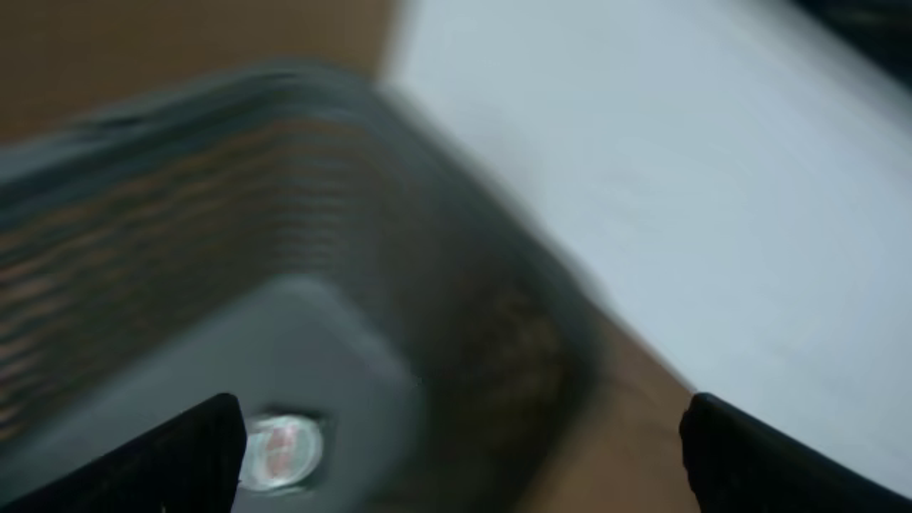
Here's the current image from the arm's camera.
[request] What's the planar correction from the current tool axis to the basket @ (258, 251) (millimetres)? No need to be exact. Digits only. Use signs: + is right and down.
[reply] [-191, 115]
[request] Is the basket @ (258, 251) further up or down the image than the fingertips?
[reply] up
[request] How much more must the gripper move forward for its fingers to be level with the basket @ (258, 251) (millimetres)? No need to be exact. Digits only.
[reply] 324
